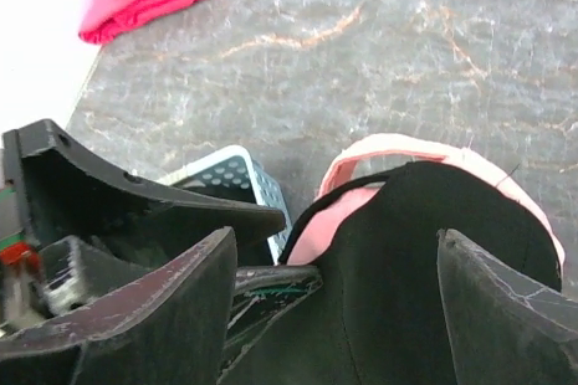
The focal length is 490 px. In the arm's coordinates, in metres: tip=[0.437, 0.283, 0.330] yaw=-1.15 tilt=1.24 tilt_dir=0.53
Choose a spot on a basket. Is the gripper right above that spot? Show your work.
Basket: at (230, 168)
Spot straight below the gripper: (379, 274)
Error right in the image ~ -0.187 m
Error up in the image ~ 0.140 m
Image right, in the arm's axes = (cos(yaw), sin(yaw)) = (cos(-1.15), sin(-1.15)) = (0.408, -0.913)
Image up, in the arm's axes = (-sin(yaw), cos(yaw)) = (0.913, 0.408)
Move = error right * image right + error up * image up = -0.187 * (0.408, -0.913) + 0.140 * (0.913, 0.408) = (0.052, 0.228) m
New position = tip + move = (0.437, 0.283) + (0.052, 0.228) = (0.489, 0.511) m
Length of the move = sqrt(0.052**2 + 0.228**2) = 0.234 m
Lined up (within 0.02 m)? 0.234 >= 0.02, so no
